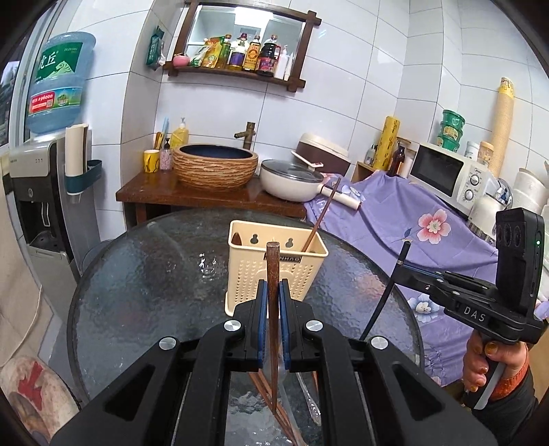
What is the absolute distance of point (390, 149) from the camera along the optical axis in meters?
1.064

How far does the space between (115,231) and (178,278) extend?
67.8 centimetres

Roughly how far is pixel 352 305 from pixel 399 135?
122.0 cm

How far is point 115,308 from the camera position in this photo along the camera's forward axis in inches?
10.92

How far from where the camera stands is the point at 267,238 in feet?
1.130

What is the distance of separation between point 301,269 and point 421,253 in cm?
66.9

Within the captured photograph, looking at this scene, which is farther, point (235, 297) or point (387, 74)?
point (387, 74)

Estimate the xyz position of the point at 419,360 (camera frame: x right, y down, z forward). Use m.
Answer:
(0.301, 0.269, 0.294)

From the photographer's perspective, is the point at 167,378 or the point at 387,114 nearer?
the point at 167,378

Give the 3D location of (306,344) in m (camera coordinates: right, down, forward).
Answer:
(0.012, 0.043, 0.071)

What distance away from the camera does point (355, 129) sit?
45.78 inches

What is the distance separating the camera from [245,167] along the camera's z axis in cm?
80.0

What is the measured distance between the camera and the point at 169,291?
354mm

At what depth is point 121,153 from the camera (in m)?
0.633

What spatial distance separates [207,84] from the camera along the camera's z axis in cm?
87.9

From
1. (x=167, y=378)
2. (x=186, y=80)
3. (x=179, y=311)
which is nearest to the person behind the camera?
(x=167, y=378)

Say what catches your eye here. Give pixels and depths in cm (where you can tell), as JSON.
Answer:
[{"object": "white lidded pan", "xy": [292, 180], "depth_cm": 79.5}, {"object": "woven-pattern basin", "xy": [214, 166], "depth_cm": 72.3}, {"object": "purple flowered cloth", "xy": [394, 213], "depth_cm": 88.4}, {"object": "cream perforated plastic utensil holder", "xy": [247, 272], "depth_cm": 29.4}, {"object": "long brown wooden chopstick", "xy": [320, 215]}]

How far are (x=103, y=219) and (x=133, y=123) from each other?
45.1 cm
